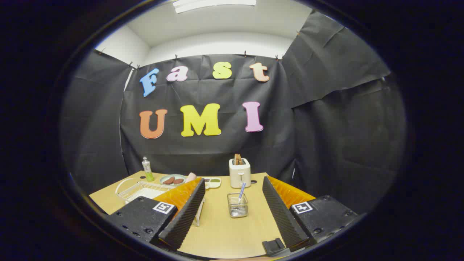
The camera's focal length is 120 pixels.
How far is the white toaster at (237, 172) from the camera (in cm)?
68.6
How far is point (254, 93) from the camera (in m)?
1.026
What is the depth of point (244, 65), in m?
1.036
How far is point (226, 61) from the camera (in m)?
1.009
